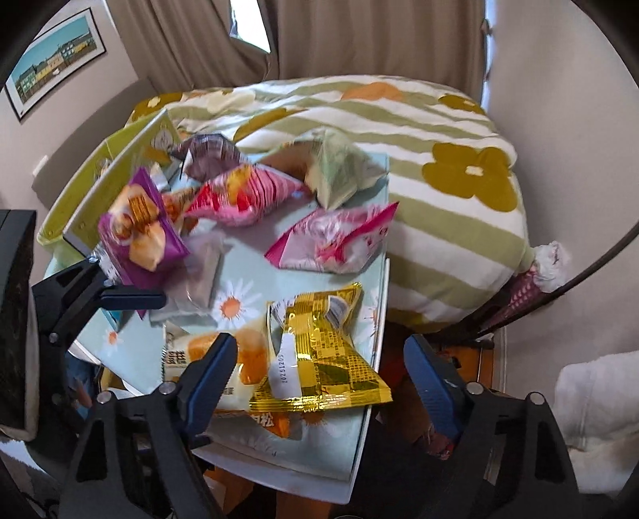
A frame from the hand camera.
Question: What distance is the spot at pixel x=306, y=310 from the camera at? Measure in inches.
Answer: Approx. 6.4 inches

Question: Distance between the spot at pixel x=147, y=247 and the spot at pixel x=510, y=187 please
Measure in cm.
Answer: Approx. 71.8 centimeters

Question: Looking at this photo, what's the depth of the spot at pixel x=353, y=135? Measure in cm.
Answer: Approx. 66.2 centimeters

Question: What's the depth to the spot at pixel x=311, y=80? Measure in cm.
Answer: Approx. 84.8 centimeters

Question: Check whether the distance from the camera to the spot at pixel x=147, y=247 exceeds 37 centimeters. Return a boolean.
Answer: False

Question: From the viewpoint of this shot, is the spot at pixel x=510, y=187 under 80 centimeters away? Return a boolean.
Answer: True

